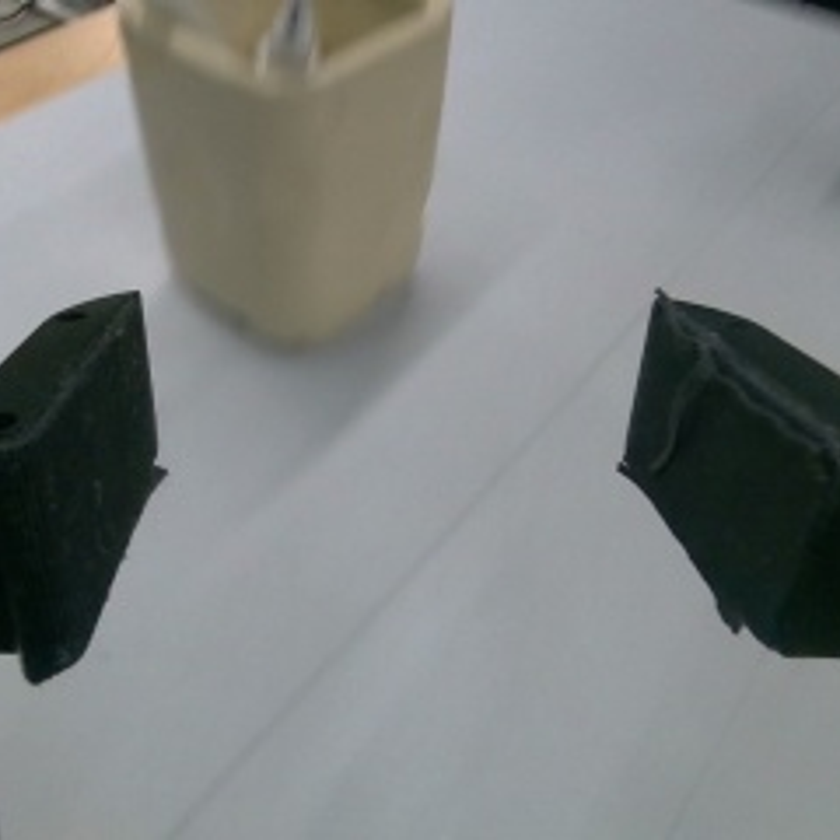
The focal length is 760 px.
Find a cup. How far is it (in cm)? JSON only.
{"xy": [292, 148], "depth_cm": 20.7}
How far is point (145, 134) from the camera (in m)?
0.240
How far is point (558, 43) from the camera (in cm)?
43.1
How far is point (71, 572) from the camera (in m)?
0.083
